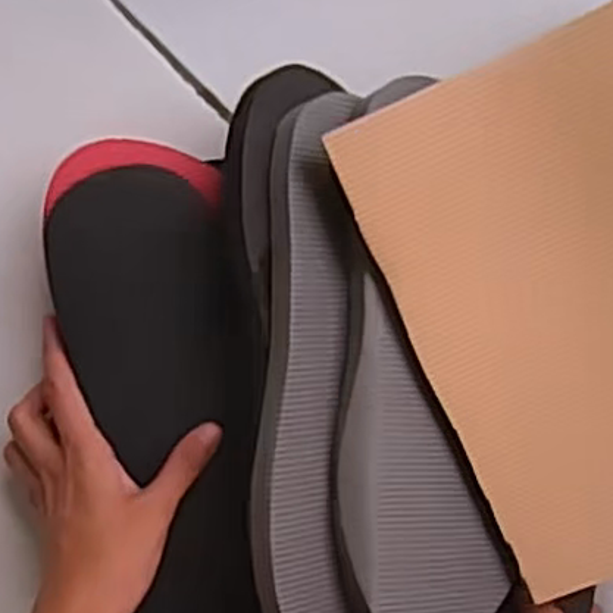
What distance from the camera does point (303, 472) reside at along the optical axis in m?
0.414

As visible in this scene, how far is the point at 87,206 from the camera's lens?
46.1cm

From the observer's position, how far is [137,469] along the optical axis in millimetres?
450

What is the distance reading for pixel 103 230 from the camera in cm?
46.2

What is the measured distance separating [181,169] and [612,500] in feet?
0.835

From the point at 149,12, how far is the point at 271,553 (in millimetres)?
284

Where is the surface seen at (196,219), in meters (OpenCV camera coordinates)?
(-0.052, -0.040, 0.461)

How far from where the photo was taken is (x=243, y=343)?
0.466 m

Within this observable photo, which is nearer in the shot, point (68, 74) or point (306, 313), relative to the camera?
point (306, 313)

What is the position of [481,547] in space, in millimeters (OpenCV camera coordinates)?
(82, 113, 447)

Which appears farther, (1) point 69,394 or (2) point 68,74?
(2) point 68,74

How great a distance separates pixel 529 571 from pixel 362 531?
8.7 cm

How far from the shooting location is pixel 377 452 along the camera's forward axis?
0.422 metres

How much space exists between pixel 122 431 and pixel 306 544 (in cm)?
10.4

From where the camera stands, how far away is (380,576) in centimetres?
41.6

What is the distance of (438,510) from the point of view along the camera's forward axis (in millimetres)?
435

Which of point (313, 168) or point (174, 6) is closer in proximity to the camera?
point (313, 168)

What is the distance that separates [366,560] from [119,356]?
0.150m

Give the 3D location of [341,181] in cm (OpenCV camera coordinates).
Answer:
(1.5, -5.4, 42.3)

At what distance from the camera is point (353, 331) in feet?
1.433

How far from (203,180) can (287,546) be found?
0.576 feet
